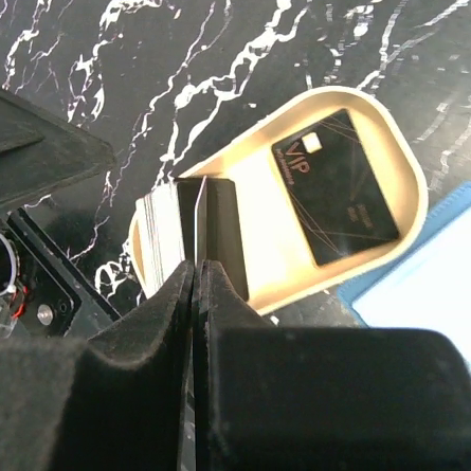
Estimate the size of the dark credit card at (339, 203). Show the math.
Actual span ≈ 8.2 cm
Edge pixels: (308, 128), (359, 251)
Span in the image = sqrt((359 - 308)^2 + (251 - 128)^2) = 133 px
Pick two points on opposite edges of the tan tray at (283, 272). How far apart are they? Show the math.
Actual span ≈ 10.3 cm
Edge pixels: (270, 115), (355, 275)
Span in the image = sqrt((355 - 270)^2 + (275 - 115)^2) = 181 px
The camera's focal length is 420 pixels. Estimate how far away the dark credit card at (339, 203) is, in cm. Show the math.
Depth = focal length * actual span / span in the image = 420 * 8.2 / 133 = 25.9 cm
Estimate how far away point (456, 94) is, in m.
0.233
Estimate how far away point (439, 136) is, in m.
0.238
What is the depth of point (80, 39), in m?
0.364
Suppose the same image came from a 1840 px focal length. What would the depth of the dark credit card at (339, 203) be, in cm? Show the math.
Depth = focal length * actual span / span in the image = 1840 * 8.2 / 133 = 113.4 cm
